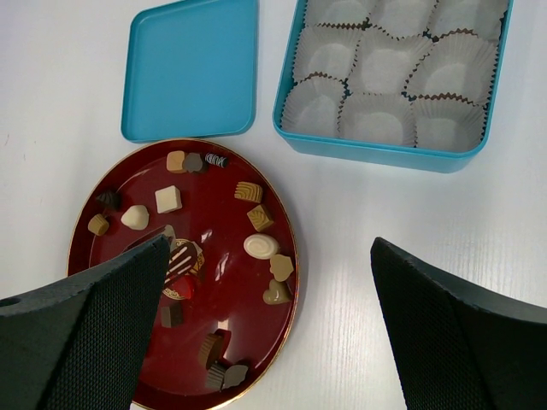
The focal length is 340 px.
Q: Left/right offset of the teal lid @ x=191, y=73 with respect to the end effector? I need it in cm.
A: Relative to the jaws, the side-to-side position of the teal lid @ x=191, y=73 is 10.6 centimetres to the left.
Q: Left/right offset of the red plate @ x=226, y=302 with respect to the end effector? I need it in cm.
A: Relative to the jaws, the side-to-side position of the red plate @ x=226, y=302 is 5.0 centimetres to the left.
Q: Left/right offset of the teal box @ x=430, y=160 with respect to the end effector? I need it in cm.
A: Relative to the jaws, the side-to-side position of the teal box @ x=430, y=160 is 13.5 centimetres to the right.
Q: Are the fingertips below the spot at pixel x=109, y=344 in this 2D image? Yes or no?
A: No.
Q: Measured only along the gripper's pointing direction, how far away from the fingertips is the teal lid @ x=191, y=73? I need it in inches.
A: Measured along the approach axis, the fingertips are short of the teal lid @ x=191, y=73 by 12.6 inches.
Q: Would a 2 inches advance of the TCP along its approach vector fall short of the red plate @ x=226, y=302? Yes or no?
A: Yes.
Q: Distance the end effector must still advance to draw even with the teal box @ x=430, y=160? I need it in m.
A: Depth-wise, along the approach, the teal box @ x=430, y=160 lies in front of the fingers by 0.130 metres.
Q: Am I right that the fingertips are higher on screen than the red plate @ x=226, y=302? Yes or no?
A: Yes.
